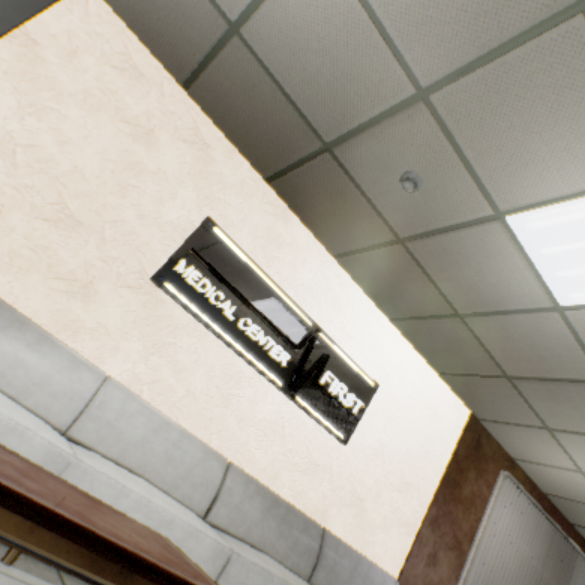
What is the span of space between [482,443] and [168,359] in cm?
428

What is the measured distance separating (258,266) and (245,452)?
1668 mm

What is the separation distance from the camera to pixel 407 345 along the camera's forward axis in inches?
214

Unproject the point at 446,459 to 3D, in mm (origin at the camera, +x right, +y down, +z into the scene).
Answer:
(1909, 2068, 5601)

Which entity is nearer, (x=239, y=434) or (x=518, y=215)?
(x=518, y=215)

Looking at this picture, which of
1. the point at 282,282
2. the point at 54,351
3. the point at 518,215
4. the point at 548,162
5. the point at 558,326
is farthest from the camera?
the point at 282,282

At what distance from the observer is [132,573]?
1.42 metres

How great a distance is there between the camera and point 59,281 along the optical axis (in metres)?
3.68

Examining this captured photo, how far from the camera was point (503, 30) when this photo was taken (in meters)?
2.40

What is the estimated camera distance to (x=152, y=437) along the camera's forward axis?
3.63 m

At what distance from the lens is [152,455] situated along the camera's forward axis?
3582mm

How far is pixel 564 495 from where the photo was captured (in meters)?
6.26

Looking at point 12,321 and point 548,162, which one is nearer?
point 548,162

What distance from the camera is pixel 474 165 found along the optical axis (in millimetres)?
3101

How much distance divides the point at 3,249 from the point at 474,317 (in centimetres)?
376

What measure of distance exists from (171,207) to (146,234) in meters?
0.32

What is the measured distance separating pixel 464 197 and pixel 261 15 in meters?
1.79

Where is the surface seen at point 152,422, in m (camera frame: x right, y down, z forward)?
(-1.02, 0.98, 3.69)

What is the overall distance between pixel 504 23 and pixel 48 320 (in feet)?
11.2

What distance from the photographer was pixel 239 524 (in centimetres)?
385

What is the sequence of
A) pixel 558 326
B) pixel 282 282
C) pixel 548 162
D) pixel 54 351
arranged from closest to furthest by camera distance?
pixel 548 162 → pixel 54 351 → pixel 558 326 → pixel 282 282

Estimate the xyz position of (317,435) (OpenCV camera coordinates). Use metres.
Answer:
(0.27, 1.43, 4.67)

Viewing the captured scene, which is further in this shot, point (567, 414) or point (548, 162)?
point (567, 414)
